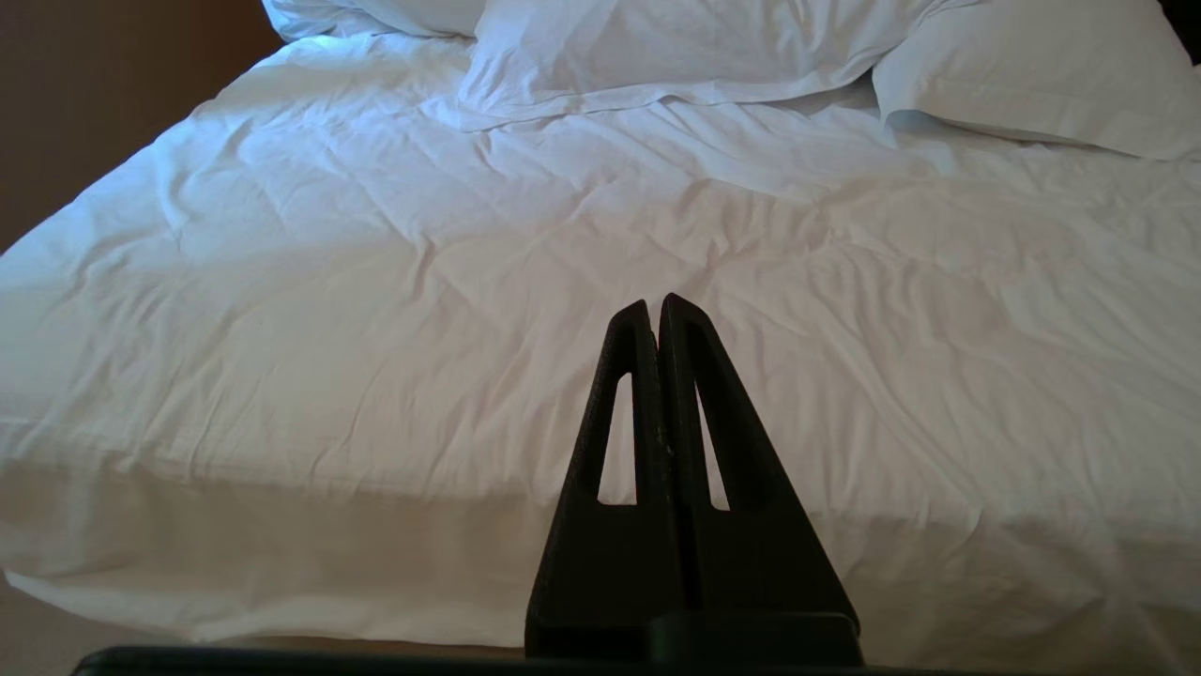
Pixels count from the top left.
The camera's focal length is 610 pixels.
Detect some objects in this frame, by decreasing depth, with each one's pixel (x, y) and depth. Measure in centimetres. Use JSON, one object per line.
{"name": "white pillow", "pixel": [532, 59], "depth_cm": 91.3}
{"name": "white pillow", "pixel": [1111, 74], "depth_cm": 77.5}

